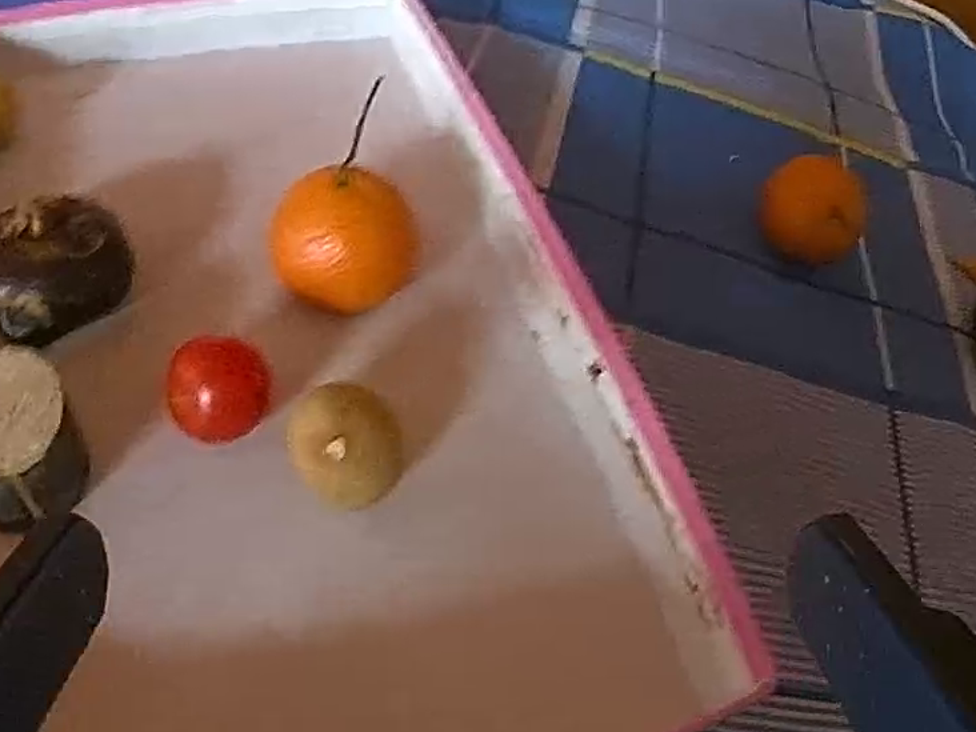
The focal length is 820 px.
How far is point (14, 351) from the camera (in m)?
0.172
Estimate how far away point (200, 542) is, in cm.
17.5
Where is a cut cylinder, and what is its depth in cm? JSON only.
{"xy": [4, 435], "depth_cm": 15.9}
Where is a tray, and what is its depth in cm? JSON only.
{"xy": [592, 359], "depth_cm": 20.1}
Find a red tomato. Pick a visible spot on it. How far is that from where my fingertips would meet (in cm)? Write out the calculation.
Where the fingertips would meet: pixel (443, 489), depth ≈ 13.1 cm
Red tomato: pixel (218, 388), depth ≈ 18.1 cm
Forward = object depth - fingertip depth = 18.1 - 13.1 = 5.0 cm
Right of the fingertips ≈ -5.2 cm
Down from the fingertips ≈ -0.9 cm
Distance = √(forward² + right² + down²) = √(5.0² + (-5.2)² + (-0.9)²) = 7.3 cm
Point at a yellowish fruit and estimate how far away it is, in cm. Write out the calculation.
Position in the image: (343, 442)
Opposite edges: (302, 396), (390, 491)
Size in pixels = √((390 - 302)² + (491 - 396)²) = 129 px
Actual size ≈ 2.9 cm
Depth = focal length · actual size / size in pixels = 820 · 2.9 / 129 = 18.4 cm
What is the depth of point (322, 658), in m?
0.160
